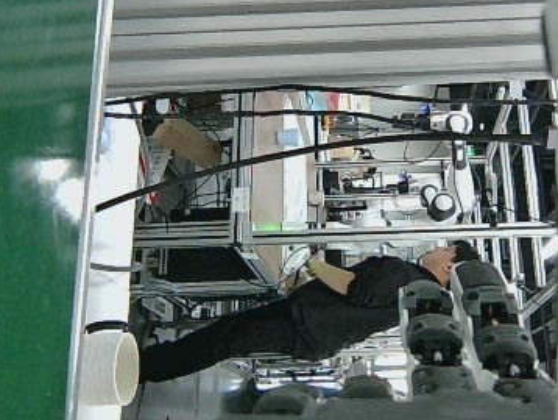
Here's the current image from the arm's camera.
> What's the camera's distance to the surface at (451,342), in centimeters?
about 21.5 centimeters
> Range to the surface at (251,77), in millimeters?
about 474 millimeters
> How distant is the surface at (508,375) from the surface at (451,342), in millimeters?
about 35 millimeters
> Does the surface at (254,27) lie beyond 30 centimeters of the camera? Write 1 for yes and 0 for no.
1
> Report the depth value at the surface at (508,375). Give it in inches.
about 7.1 inches
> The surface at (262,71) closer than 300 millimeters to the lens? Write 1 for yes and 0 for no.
0
